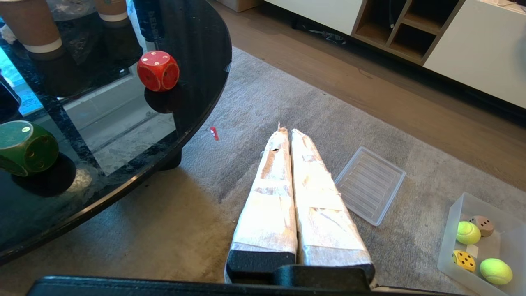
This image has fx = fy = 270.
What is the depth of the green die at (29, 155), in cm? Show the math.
Physical size ≈ 6.2 cm
Opposite edges: (29, 121), (29, 175)
Size in pixels = 175 − 121 = 54 px
Distance = focal length × physical size ÷ size in pixels = 270 × 6.2 ÷ 54 = 31.0 cm
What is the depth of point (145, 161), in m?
0.353
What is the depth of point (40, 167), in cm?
31.6
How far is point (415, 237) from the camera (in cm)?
80.0
